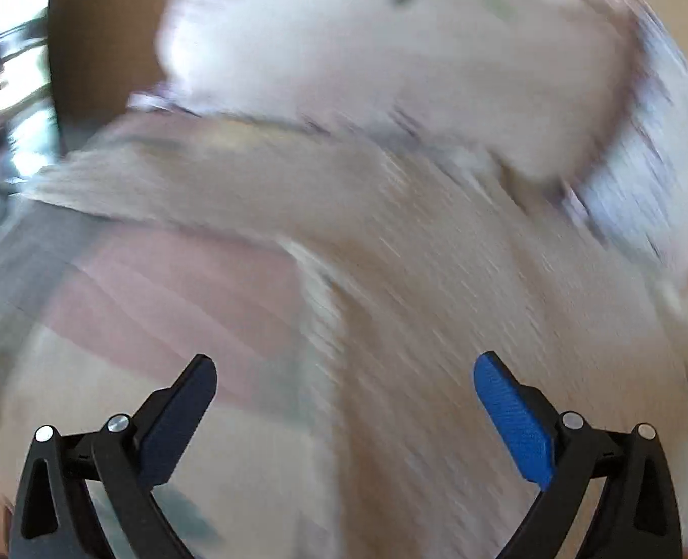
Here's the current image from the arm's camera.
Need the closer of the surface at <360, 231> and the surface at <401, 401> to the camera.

the surface at <401, 401>

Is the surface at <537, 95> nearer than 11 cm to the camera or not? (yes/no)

no

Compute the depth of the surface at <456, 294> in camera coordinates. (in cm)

21.0 cm

